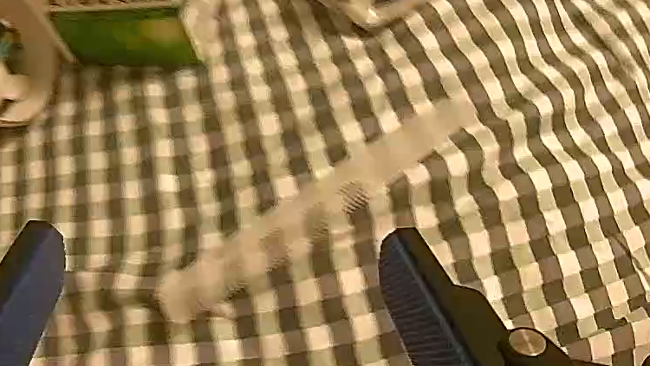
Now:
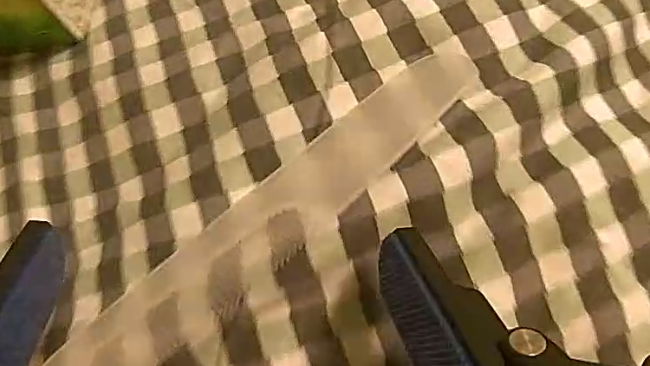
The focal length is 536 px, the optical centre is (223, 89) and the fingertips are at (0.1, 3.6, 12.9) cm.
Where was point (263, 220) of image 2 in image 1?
[338, 186]
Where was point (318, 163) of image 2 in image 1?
[372, 158]
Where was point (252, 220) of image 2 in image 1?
[331, 186]
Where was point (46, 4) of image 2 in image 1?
[188, 34]
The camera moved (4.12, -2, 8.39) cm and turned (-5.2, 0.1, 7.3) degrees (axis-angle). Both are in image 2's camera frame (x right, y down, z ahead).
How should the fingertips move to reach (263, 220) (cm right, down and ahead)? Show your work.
In image 1: (338, 186)
Lens distortion: small
Without the rotation = (338, 186) rotated by (5.2, -0.1, -7.3) degrees = (344, 121)
Disparity in y = 121 − 220 = -99 px
Pixels from centre = 121 − 89 = 32 px
Depth = (focal length × move down − pixels from centre × move ahead) ÷ disparity = (536 × (-2) − 32 × 8.39) ÷ (-99) = (-1072 − 268.48) ÷ (-99) = -1340.48 ÷ (-99) = 13.5 cm
Right of the camera = (x − centre x) × depth ÷ focal length = (263 − 223) × 13.5 ÷ 536 = 1.0 cm
Down from the camera = (y − centre y) × depth ÷ focal length = (220 − 89) × 13.5 ÷ 536 = 3.3 cm
Offset = (right, down, depth) − fingertips = (1.0, 3.3, 13.5) − (0.1, 3.6, 12.9) = (0.9, -0.3, 0.6) cm
Would closing now pinch that exact spot? maybe
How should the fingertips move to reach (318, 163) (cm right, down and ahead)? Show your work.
In image 1: (372, 158)
Lens distortion: small
Without the rotation = (372, 158) rotated by (5.2, -0.1, -7.3) degrees = (375, 90)
Disparity in y = 90 − 163 = -73 px
Pixels from centre = 90 − 89 = 1 px
Depth = (focal length × move down − pixels from centre × move ahead) ÷ disparity = (536 × (-2) − 1 × 8.39) ÷ (-73) = (-1072 − 8.39) ÷ (-73) = -1080.39 ÷ (-73) = 14.8 cm
Right of the camera = (x − centre x) × depth ÷ focal length = (318 − 223) × 14.8 ÷ 536 = 2.6 cm
Down from the camera = (y − centre y) × depth ÷ focal length = (163 − 89) × 14.8 ÷ 536 = 2.0 cm
Offset = (right, down, depth) − fingertips = (2.6, 2.0, 14.8) − (0.1, 3.6, 12.9) = (2.5, -1.6, 1.9) cm
Would closing now pinch that exact spot? no
